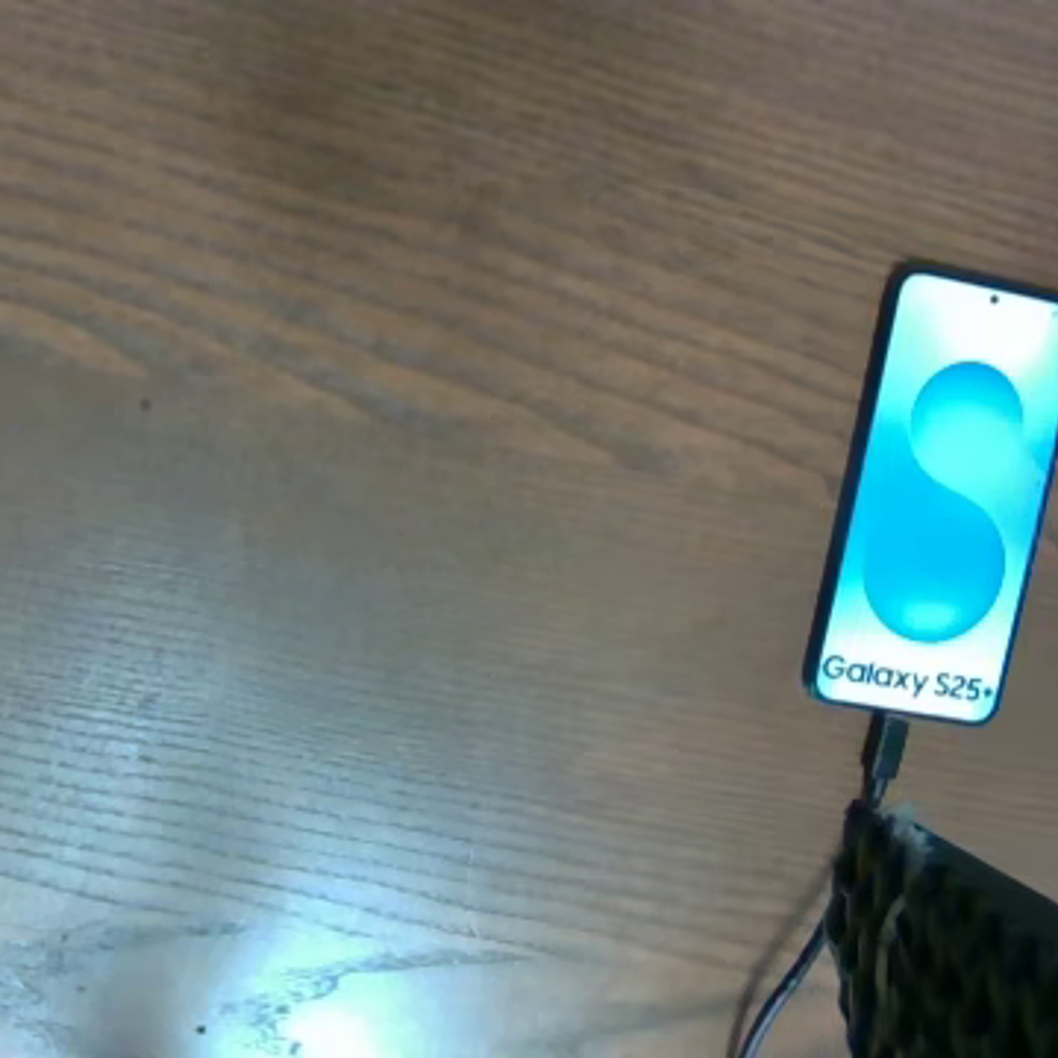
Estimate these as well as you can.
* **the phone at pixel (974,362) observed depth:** 336 mm
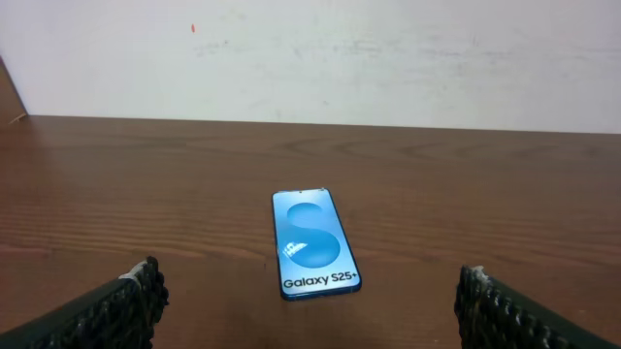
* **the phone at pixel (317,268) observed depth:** 300 mm
